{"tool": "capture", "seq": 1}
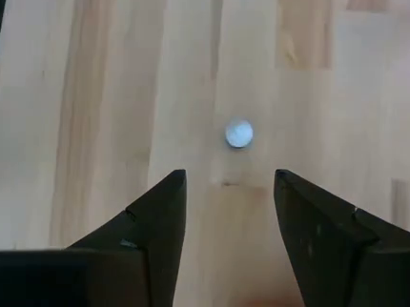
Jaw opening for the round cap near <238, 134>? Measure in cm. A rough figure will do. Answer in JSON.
{"estimate_cm": 2}
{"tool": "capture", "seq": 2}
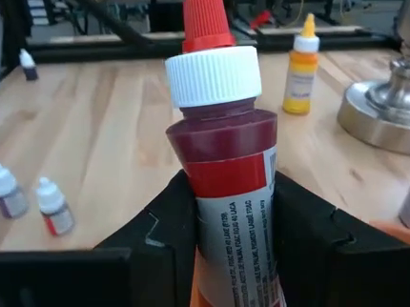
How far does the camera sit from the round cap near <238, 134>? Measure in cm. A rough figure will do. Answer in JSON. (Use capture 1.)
{"estimate_cm": 23}
